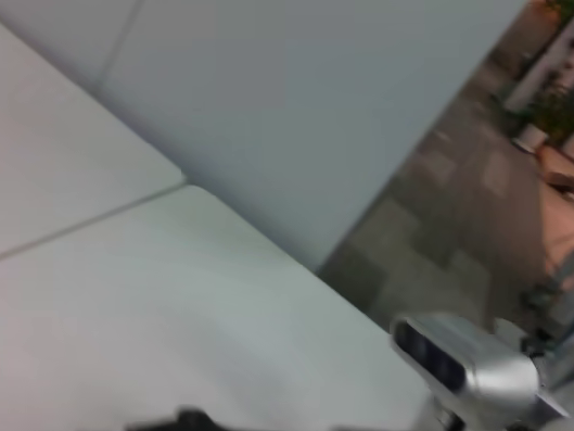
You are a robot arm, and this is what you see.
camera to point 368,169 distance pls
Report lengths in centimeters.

That's 78.9cm.

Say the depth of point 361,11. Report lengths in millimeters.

The depth is 739mm.

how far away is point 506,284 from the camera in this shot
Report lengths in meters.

3.292m or so.

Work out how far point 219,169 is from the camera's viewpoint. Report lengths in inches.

Approximately 33.6in.

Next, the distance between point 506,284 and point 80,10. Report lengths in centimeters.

Somewhere around 283.9cm.

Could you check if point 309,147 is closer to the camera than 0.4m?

No.

